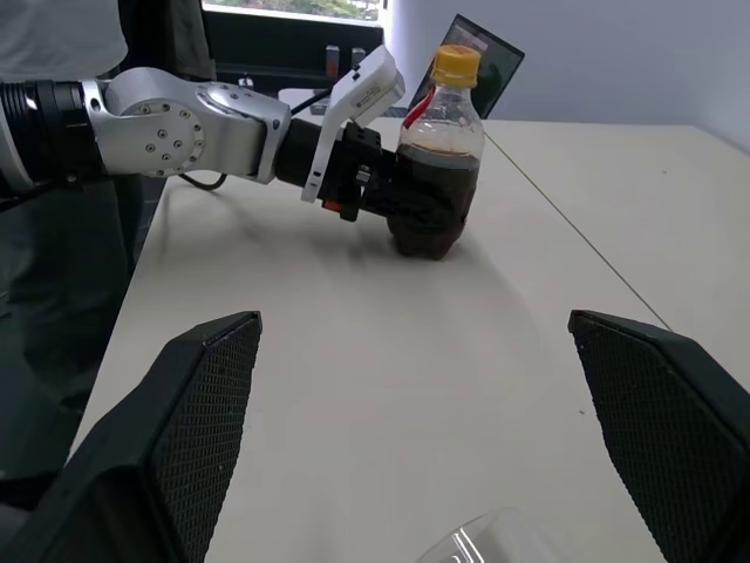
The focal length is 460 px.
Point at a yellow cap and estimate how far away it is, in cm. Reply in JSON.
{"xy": [457, 61], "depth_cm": 30.9}
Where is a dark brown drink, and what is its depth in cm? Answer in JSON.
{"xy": [443, 175], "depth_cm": 33.7}
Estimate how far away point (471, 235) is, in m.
0.411
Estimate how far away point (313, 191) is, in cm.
33.9
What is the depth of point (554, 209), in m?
0.467
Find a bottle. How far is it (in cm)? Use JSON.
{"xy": [441, 143], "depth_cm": 32.9}
